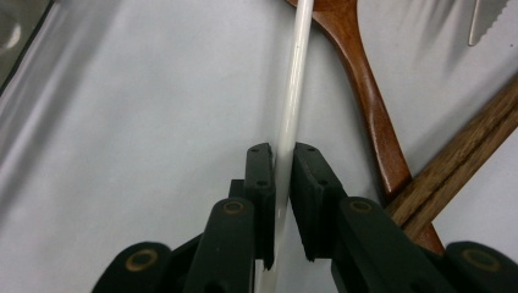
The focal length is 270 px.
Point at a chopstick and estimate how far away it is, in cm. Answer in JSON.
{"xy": [426, 194], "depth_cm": 10.0}
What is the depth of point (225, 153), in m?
0.111
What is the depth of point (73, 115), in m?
0.109
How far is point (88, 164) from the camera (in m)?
0.109
